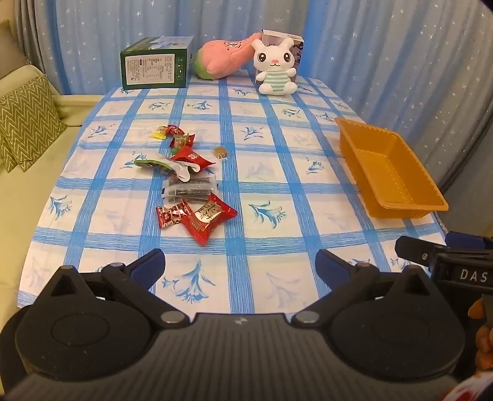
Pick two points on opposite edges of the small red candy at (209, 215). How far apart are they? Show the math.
True size ~ 6.4 cm
Opposite edges: (190, 233), (224, 202)
Size in the image = sqrt((224 - 190)**2 + (233 - 202)**2) = 46 px
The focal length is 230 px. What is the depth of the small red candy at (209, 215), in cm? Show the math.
Depth = focal length * true size / size in the image = 230 * 6.4 / 46 = 32.0 cm
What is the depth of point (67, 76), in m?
0.938
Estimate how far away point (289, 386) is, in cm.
3.6
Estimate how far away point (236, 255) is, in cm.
30.2
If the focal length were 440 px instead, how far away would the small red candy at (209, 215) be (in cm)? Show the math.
Depth = focal length * true size / size in the image = 440 * 6.4 / 46 = 61.2 cm
